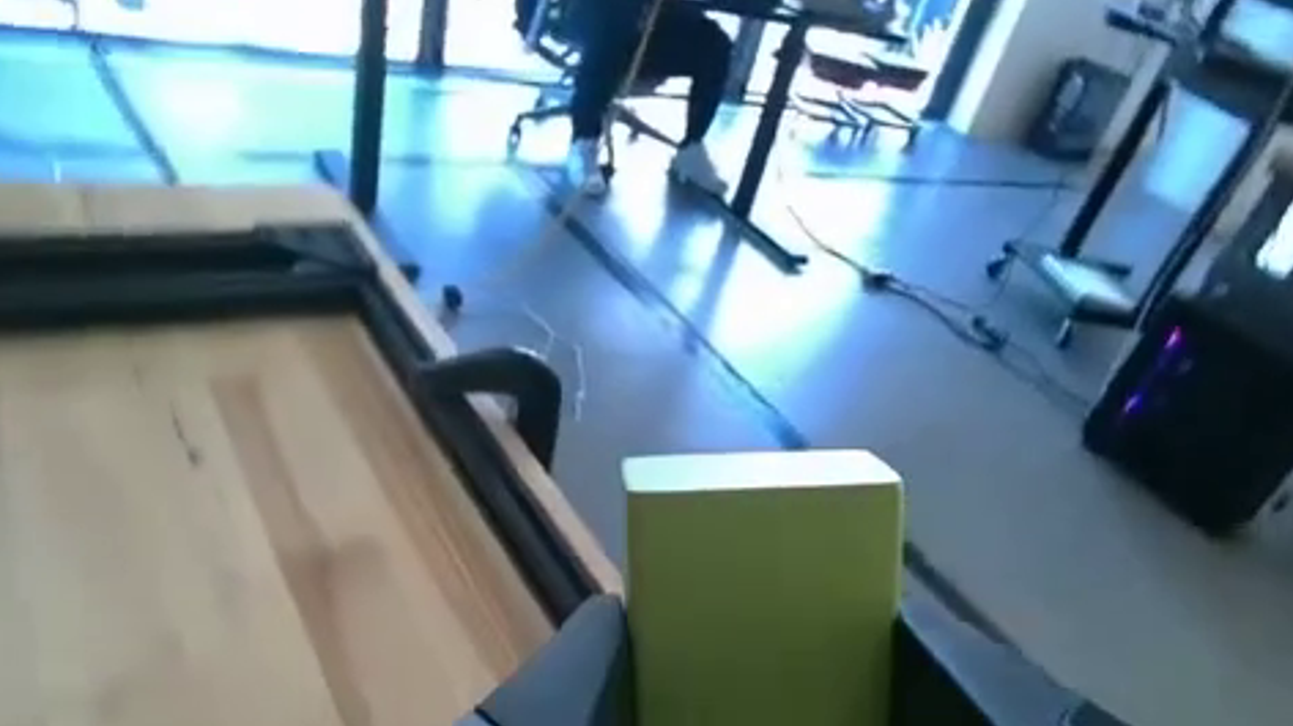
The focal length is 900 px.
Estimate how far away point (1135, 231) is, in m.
4.172
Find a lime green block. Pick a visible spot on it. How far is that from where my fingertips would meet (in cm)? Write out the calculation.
Where the fingertips would meet: at (756, 633), depth ≈ 10.9 cm
Lime green block: at (762, 530), depth ≈ 10.2 cm
Ahead = object depth - fingertip depth = 10.2 - 10.9 = -0.7 cm
Right of the fingertips ≈ 0.0 cm
Down from the fingertips ≈ -1.3 cm
Distance = √(ahead² + right² + down²) = √((-0.7)² + 0.0² + (-1.3)²) = 1.5 cm
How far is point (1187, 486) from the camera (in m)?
2.595
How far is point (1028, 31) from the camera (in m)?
4.752
